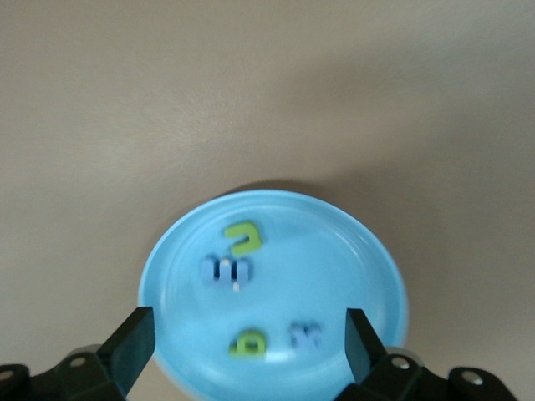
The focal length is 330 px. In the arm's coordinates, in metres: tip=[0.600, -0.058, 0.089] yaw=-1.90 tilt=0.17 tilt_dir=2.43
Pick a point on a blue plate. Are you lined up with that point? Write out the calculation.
Blue plate: pixel (334, 267)
Spot straight below the gripper: (264, 255)
Gap right in the image ~ 0.054 m
Gap up in the image ~ -0.010 m
Image right, in the arm's axes = (cos(yaw), sin(yaw)) = (cos(-1.90), sin(-1.90)) = (-0.323, -0.946)
Image up, in the arm's axes = (-sin(yaw), cos(yaw)) = (0.946, -0.323)
Move = gap right * image right + gap up * image up = 0.054 * (-0.323, -0.946) + (-0.010) * (0.946, -0.323) = (-0.027, -0.048) m
Target = tip + move = (0.600, -0.058) + (-0.027, -0.048) = (0.573, -0.106) m
Length of the move = sqrt((-0.027)**2 + (-0.048)**2) = 0.055 m
Lined up (within 0.02 m)? 0.055 >= 0.02, so no
